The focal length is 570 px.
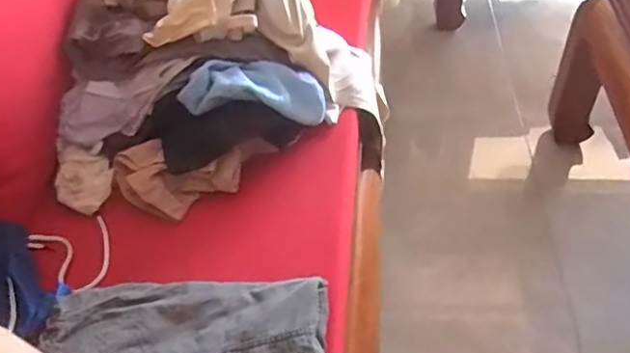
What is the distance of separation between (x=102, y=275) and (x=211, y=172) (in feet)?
0.600

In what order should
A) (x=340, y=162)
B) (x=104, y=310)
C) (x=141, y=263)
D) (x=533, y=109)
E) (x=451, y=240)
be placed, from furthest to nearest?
(x=533, y=109), (x=451, y=240), (x=340, y=162), (x=141, y=263), (x=104, y=310)

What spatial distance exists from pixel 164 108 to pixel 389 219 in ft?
2.081

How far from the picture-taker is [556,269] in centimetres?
119.8

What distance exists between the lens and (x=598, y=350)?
42.38 inches

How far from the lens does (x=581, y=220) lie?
4.097ft

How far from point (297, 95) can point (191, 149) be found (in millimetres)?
160

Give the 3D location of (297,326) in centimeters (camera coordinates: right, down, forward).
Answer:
(-1.7, 14.5, 55.2)

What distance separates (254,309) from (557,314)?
2.542 feet

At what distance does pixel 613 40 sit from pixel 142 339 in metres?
1.032

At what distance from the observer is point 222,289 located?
2.045 feet

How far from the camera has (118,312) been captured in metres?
0.613

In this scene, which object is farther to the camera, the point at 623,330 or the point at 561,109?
the point at 561,109

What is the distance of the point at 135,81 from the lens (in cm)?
80.1

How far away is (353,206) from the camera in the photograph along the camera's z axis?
0.768 meters

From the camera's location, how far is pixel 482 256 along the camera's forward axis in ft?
4.153

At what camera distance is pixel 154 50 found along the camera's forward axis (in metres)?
0.786

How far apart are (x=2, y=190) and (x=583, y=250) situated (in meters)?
1.083

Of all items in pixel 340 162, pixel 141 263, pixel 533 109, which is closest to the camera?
pixel 141 263

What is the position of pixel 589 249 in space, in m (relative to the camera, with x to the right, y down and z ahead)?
(0.580, 0.154, 1.195)

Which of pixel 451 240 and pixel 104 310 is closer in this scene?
pixel 104 310

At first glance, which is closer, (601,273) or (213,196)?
(213,196)

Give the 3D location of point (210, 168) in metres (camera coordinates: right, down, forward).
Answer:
(-0.136, -0.011, 0.748)
